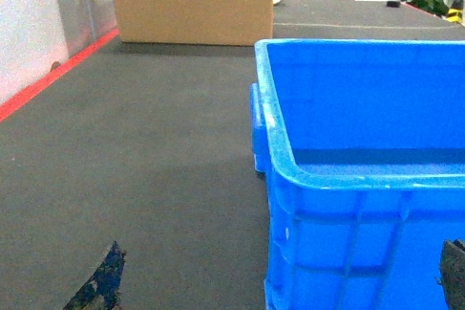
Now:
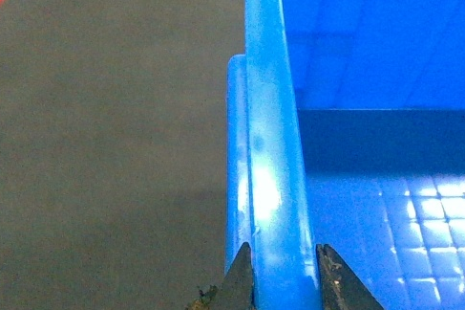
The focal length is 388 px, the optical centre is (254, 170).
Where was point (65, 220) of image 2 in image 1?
[135, 173]
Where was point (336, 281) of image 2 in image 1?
on the gripper
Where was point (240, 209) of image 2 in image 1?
moved
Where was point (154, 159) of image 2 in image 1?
[192, 144]
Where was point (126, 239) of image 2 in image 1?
[178, 180]
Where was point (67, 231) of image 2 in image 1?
[137, 177]
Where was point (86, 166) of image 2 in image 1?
[144, 150]
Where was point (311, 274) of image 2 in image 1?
moved
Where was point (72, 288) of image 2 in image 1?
[145, 201]
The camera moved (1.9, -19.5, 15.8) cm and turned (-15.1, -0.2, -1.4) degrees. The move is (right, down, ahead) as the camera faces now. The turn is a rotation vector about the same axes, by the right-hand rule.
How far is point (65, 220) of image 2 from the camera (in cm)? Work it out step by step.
In image 1: (135, 173)
Lens distortion: small
Corrected for the turn = (135, 173) rotated by (15.1, 0.2, 1.4) degrees = (134, 66)
Disparity in y = 66 - 220 = -154 px
Pixels from centre = 66 - 170 = -104 px
Depth = (focal length * move down - pixels from centre * move ahead) / disparity = (388 * (-19.5) - (-104) * 15.8) / (-154) = (-7566 - (-1643.2)) / (-154) = -5922.8 / (-154) = 38.5 cm
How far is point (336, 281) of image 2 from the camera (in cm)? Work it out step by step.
In image 1: it moves with the camera, so can't triangulate
Depth ≈ 8.0 cm
